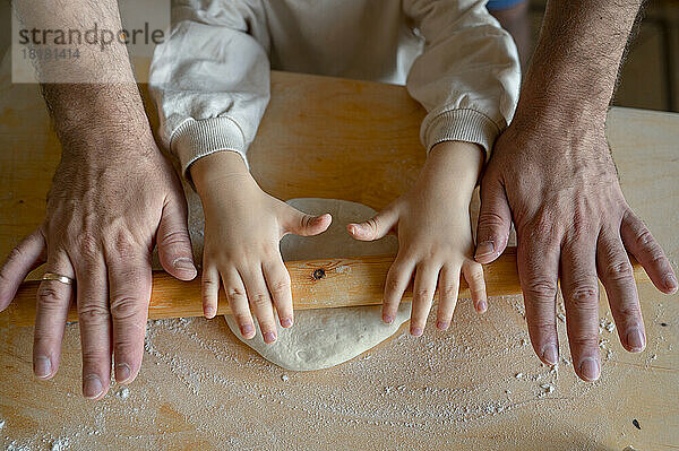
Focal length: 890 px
**Could you estimate how far the ribbed cuff at [461, 129] is from the camera in cm? Number only.**
62.8

